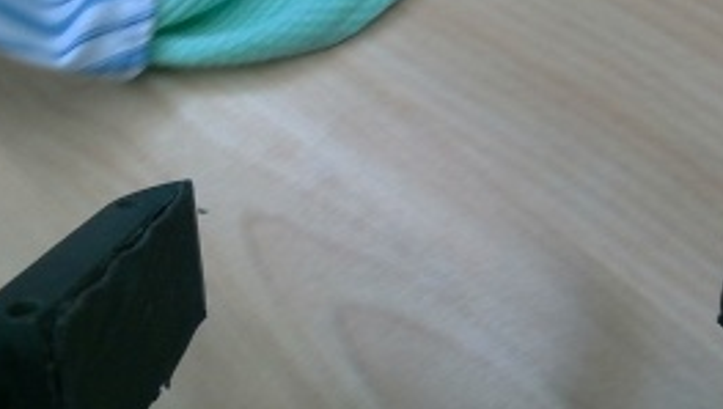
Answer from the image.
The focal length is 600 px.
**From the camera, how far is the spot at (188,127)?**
14.1 cm.

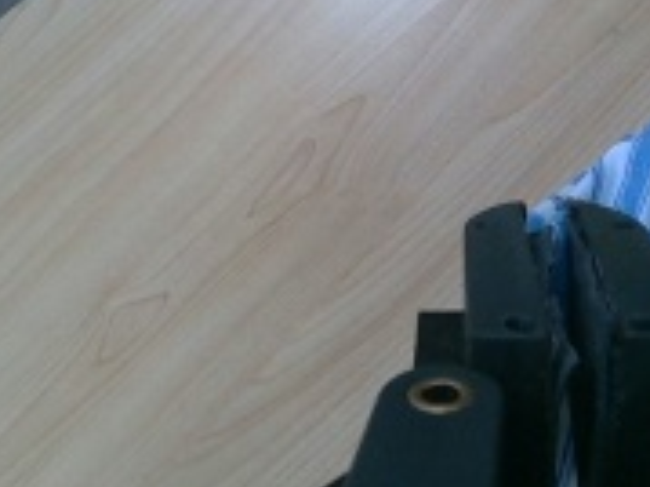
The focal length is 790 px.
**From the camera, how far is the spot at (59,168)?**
32.8 cm.

